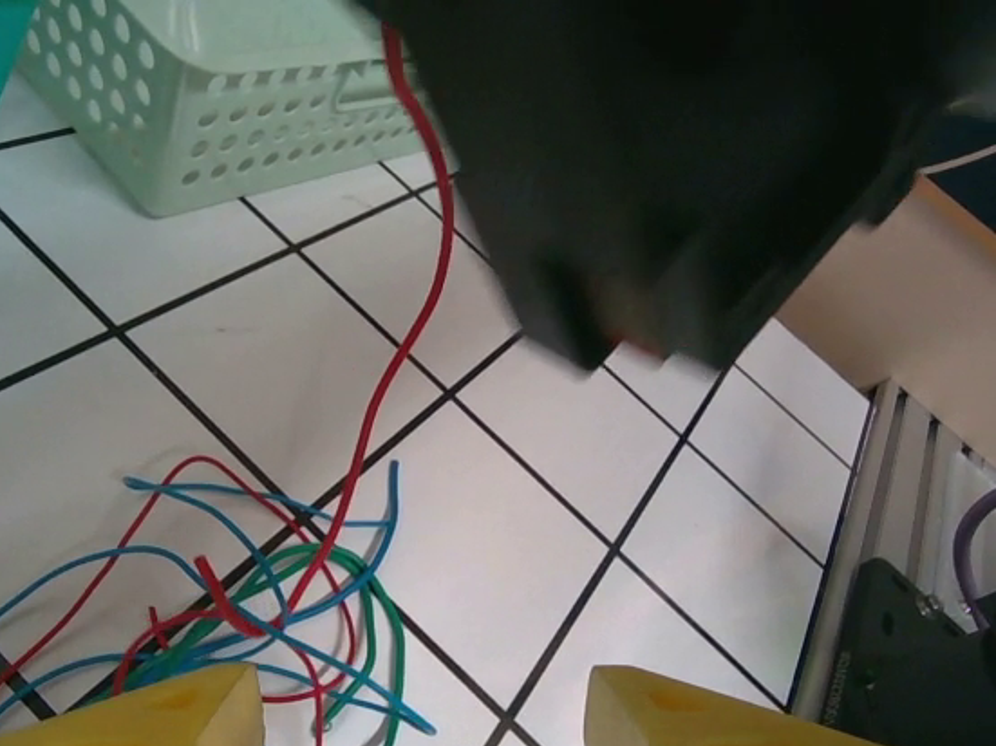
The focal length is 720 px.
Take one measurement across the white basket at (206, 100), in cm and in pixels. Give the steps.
True size ≈ 16.0 cm
Edge pixels: (55, 108), (402, 108)
Size in pixels = 402 − 55 = 347 px
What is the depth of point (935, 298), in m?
0.497
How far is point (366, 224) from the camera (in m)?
0.366
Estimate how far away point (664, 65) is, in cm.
4.1
